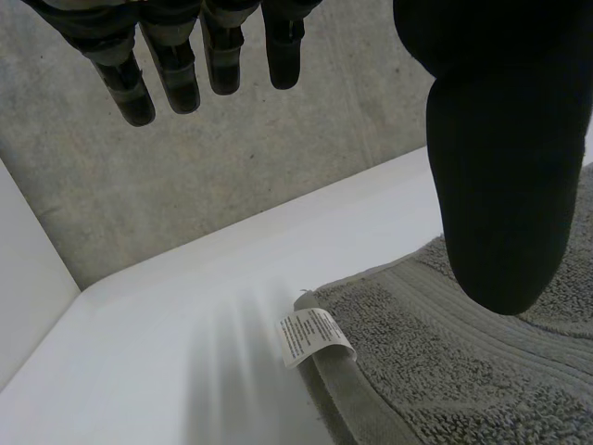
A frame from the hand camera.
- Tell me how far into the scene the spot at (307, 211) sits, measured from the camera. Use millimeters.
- 586 millimeters
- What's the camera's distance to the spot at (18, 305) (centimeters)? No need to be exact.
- 45 centimeters
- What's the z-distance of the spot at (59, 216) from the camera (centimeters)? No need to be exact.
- 60 centimeters
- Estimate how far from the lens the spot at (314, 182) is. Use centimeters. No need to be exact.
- 68 centimeters
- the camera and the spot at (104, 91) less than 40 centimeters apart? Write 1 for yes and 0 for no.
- 0
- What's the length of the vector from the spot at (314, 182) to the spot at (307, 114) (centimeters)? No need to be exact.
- 12 centimeters
